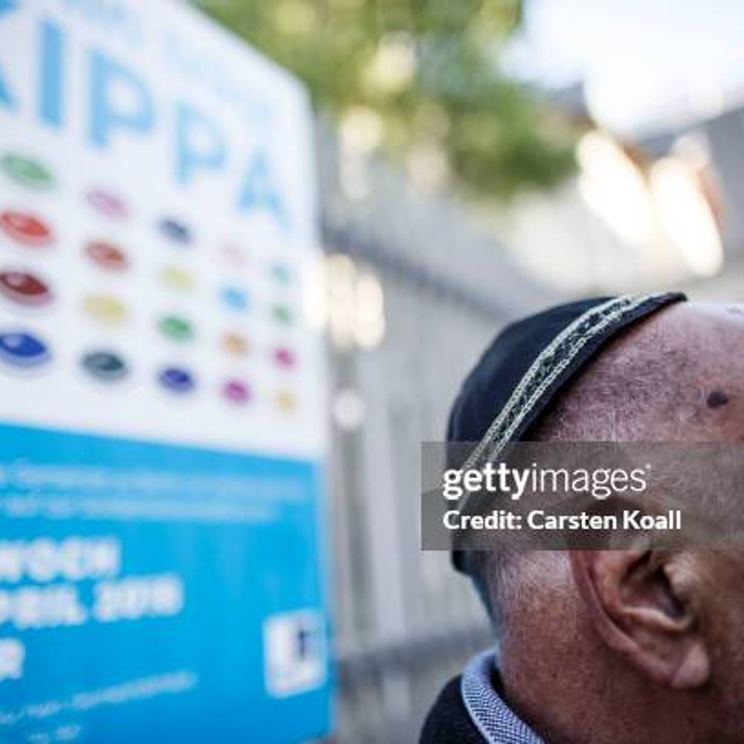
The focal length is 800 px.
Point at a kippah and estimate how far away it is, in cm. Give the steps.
Location: (535, 369)
Opposite edges: (454, 442), (677, 292)
Apparent size = √((677 − 454)² + (442 − 292)²) = 269 px
Physical size ≈ 11.5 cm
Depth = focal length × physical size ÷ apparent size = 800 × 11.5 ÷ 269 = 34.2 cm
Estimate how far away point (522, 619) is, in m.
0.33
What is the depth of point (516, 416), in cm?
33.0
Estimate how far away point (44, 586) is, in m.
0.46
